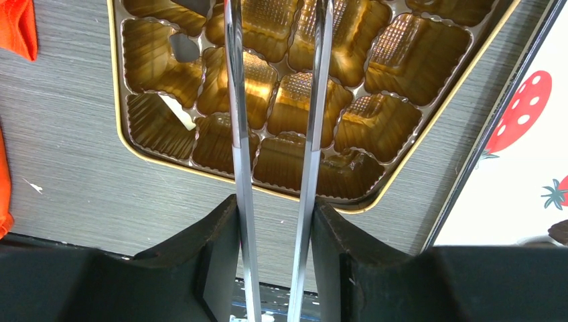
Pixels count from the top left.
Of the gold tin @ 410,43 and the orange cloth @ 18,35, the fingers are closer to the gold tin.
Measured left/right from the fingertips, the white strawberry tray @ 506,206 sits 0.213 m right.
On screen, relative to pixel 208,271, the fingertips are higher.
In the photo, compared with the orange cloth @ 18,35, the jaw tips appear lower.
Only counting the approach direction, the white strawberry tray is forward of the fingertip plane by 0.059 m.
